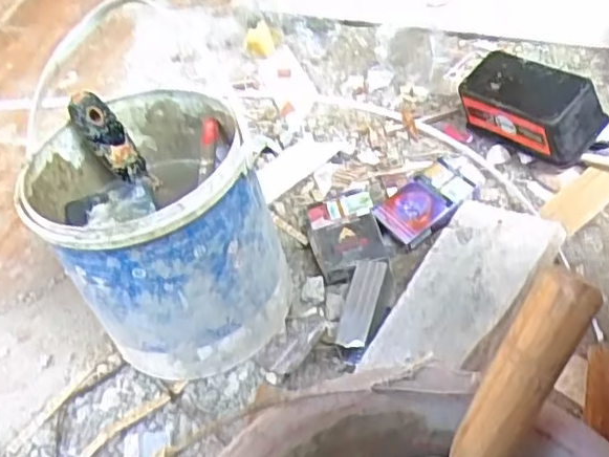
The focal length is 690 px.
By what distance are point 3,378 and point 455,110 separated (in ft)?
1.791

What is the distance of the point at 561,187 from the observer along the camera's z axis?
66.0cm

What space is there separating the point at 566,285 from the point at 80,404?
0.461 metres

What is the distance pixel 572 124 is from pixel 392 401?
377 millimetres

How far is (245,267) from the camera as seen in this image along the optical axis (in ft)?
1.822

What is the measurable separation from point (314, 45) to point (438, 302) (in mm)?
430

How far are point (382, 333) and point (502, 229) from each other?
0.154 meters

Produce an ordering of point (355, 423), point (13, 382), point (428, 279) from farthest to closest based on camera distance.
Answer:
point (13, 382) > point (428, 279) > point (355, 423)

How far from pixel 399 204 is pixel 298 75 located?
0.282 metres

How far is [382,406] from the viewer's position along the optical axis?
0.390 m

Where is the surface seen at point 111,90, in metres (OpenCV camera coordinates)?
(-0.248, -0.178, 0.902)

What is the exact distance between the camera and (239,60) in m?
0.885

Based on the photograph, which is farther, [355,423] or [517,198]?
[517,198]

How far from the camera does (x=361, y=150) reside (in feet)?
2.492

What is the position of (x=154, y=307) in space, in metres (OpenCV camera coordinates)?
(-0.115, 0.061, 0.537)

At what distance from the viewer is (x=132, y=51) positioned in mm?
936

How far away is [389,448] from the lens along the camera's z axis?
1.325ft

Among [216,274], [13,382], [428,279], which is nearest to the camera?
[216,274]

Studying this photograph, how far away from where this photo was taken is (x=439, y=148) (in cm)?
73.0

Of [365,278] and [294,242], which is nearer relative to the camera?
[365,278]

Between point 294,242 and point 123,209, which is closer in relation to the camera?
point 123,209

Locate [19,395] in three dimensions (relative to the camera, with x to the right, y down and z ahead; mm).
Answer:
(-264, 155, 654)

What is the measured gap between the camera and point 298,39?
0.884 meters
